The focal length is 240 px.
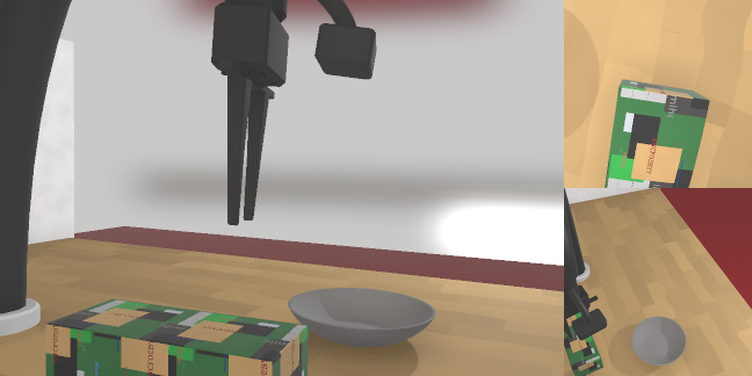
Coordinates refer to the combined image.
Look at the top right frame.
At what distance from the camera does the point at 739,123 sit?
0.27m

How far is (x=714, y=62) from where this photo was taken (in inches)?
10.12

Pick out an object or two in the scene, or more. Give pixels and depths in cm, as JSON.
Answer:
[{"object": "box", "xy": [652, 163], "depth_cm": 20.3}]

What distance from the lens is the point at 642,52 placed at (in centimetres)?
24.7

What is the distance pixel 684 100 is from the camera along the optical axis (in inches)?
7.76

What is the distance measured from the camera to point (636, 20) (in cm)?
24.2

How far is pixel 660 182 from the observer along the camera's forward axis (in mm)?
207

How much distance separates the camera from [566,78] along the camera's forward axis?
243 mm

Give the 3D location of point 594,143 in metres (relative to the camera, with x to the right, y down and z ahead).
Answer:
(-0.070, 0.055, 0.257)

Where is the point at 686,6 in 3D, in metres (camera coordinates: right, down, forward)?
(0.031, -0.093, 0.244)

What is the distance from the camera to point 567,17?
23.3 cm
